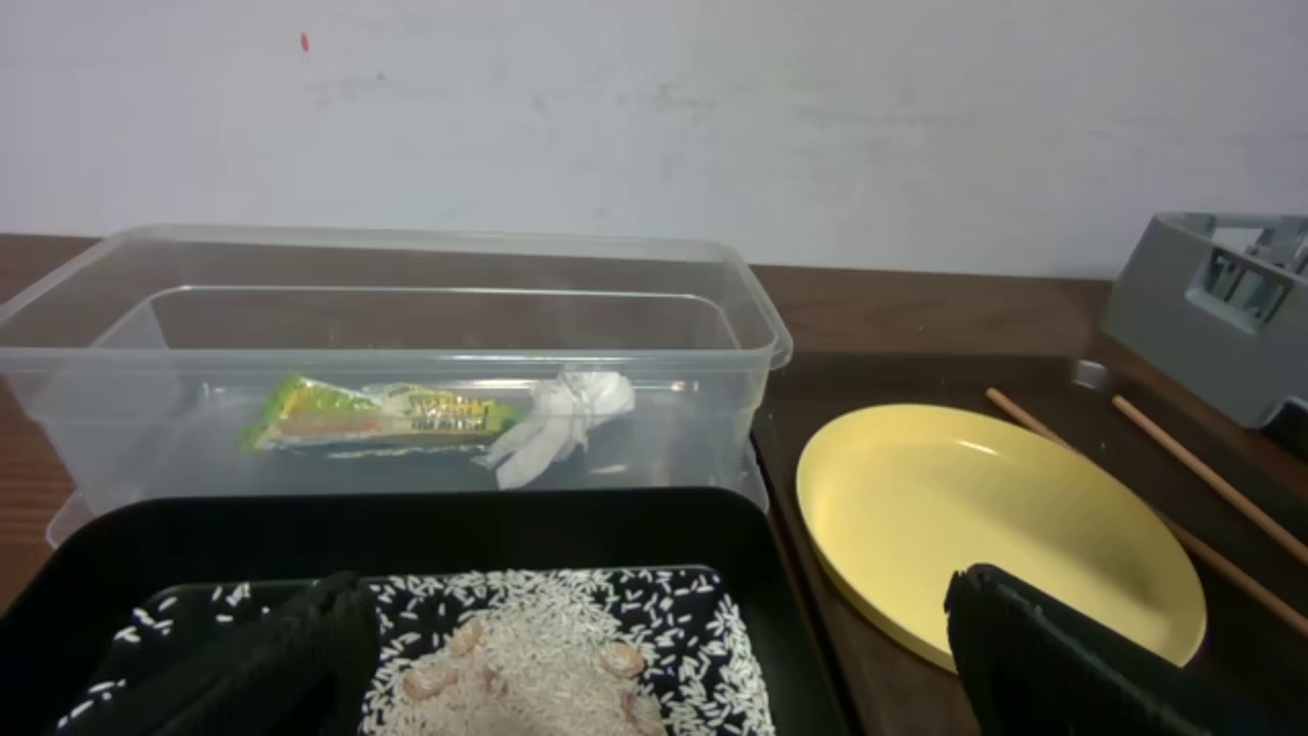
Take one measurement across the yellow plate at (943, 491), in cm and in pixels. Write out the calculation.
Actual span ≈ 17.4 cm
Edges: (815, 540), (1165, 531)
Span in the image = √((1165 − 815)² + (540 − 531)²) = 350 px
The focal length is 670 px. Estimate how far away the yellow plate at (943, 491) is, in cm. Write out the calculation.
Depth = focal length × actual span / span in the image = 670 × 17.4 / 350 = 33.3 cm
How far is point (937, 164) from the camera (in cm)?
58.8
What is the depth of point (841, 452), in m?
0.366
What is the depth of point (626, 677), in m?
0.251
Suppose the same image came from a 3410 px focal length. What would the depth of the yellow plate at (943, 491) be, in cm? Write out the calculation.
Depth = focal length × actual span / span in the image = 3410 × 17.4 / 350 = 169.5 cm
